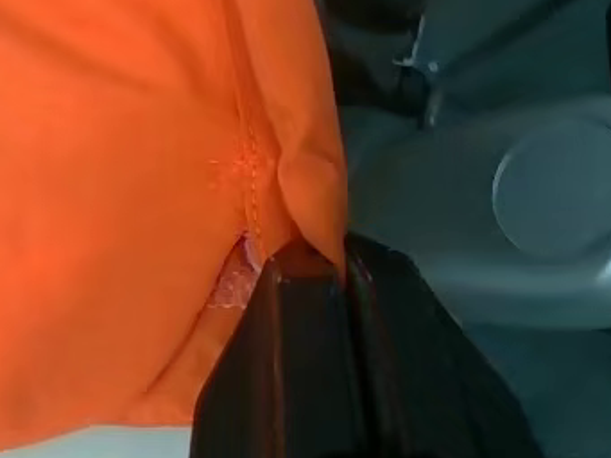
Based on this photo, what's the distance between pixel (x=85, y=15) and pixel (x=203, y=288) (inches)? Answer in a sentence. Taking depth into account, pixel (x=85, y=15) and pixel (x=203, y=288) are 1.8 inches apart.
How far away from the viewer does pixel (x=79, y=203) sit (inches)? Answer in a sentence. Seen from the camera, pixel (x=79, y=203) lies at a depth of 4.3 inches.
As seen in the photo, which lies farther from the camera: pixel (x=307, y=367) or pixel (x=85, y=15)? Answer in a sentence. Comparing pixel (x=307, y=367) with pixel (x=85, y=15), the object at greater depth is pixel (x=85, y=15).
